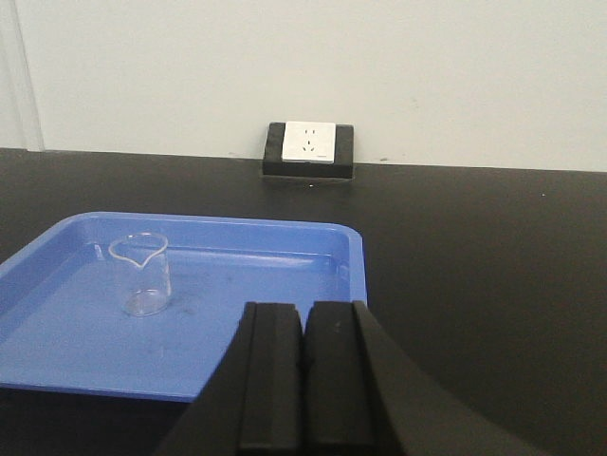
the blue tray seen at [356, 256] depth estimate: 47.2 cm.
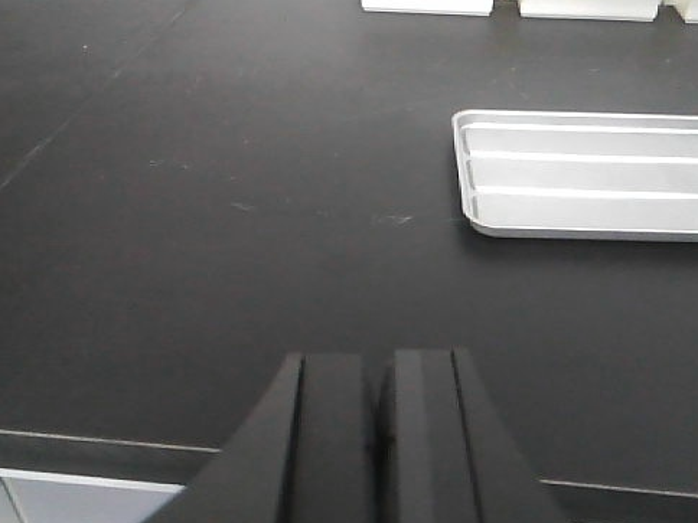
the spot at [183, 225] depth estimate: 40.7 cm.
